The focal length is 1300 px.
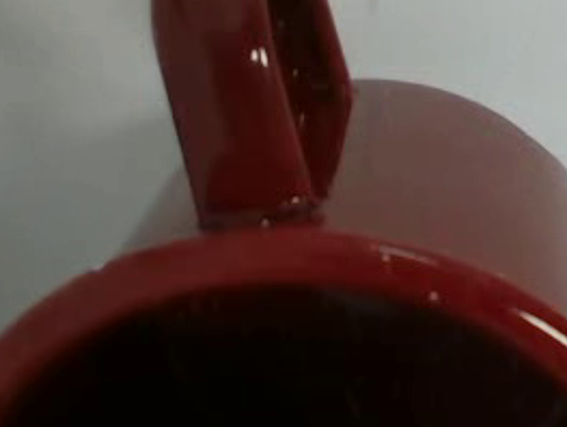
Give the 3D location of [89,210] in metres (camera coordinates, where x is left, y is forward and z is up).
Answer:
(0.037, 0.258, 0.000)

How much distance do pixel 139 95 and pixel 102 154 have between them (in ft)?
0.04

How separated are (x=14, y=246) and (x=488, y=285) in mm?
146

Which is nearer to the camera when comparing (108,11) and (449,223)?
(449,223)

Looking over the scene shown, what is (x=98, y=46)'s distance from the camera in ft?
0.84

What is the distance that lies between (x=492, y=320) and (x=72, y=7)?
0.478 ft

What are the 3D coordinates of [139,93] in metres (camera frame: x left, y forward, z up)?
(0.027, 0.256, 0.023)

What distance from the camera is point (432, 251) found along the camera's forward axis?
5.25 inches

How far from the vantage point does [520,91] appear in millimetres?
251

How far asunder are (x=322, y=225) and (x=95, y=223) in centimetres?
12.8

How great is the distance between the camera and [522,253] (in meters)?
0.15

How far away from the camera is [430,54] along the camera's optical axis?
25.2 centimetres

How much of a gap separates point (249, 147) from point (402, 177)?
2.6 centimetres

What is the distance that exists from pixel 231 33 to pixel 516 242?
0.04m

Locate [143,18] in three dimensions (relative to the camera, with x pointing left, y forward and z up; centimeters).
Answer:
(2.6, 25.5, 3.7)

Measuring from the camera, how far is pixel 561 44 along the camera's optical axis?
0.25 metres

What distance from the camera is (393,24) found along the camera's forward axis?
0.25 metres

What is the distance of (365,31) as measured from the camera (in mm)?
252

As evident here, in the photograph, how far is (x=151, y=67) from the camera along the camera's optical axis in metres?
0.26

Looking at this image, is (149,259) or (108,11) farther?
(108,11)

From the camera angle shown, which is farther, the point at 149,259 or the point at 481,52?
the point at 481,52
